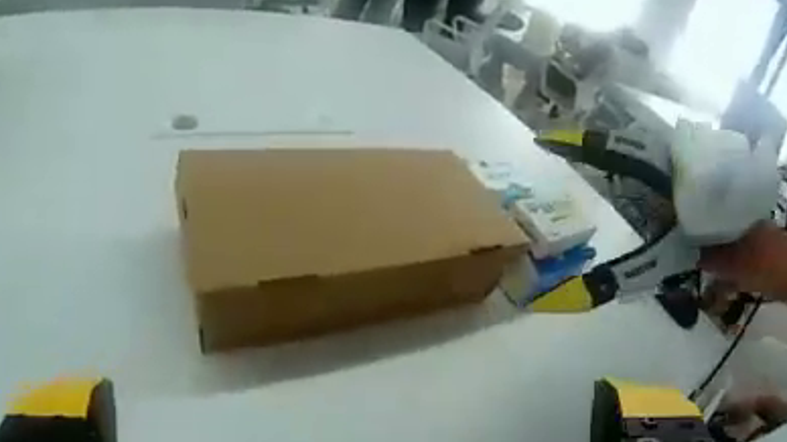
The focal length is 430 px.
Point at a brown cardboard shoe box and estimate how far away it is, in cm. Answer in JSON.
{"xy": [307, 244], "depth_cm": 30.8}
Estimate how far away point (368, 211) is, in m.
0.352
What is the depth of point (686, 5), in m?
2.302
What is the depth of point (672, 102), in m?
2.053
